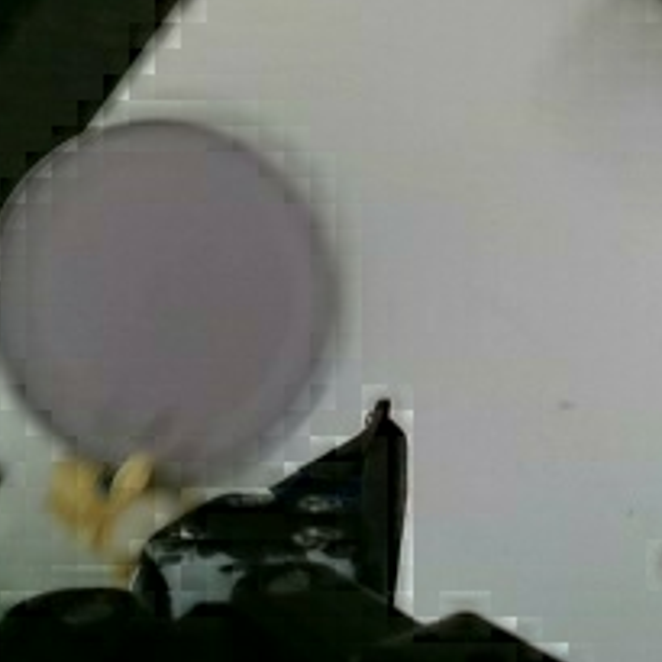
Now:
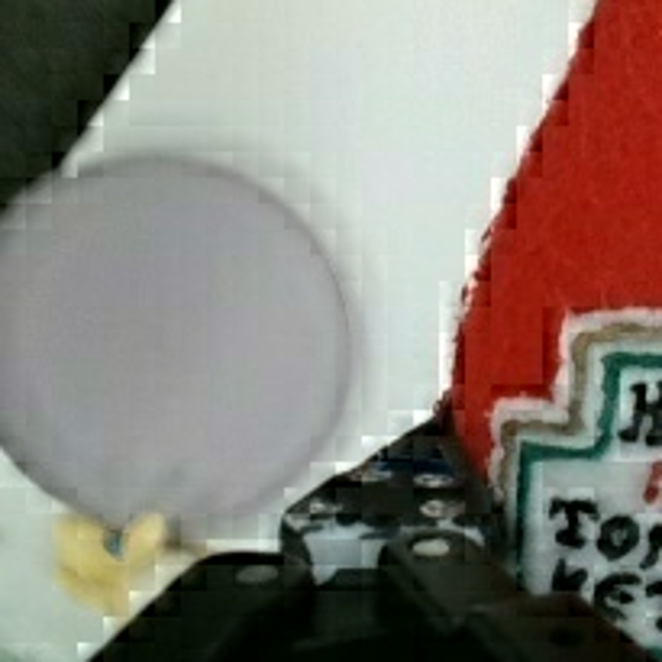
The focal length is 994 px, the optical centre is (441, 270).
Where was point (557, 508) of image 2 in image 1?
out of view
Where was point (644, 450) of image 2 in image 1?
out of view
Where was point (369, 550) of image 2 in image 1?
moved
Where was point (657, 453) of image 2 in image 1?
out of view
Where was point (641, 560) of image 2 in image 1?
out of view
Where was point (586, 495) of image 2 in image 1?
out of view
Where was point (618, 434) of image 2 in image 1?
out of view
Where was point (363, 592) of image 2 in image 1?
on the gripper
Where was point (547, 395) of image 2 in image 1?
out of view
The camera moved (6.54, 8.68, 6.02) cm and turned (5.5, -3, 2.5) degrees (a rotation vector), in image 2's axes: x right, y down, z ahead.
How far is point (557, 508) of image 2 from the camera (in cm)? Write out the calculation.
In image 1: out of view, so can't triangulate
Depth by eye ≈ 13.1 cm
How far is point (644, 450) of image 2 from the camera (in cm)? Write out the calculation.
In image 1: out of view, so can't triangulate
Depth by eye ≈ 12.9 cm
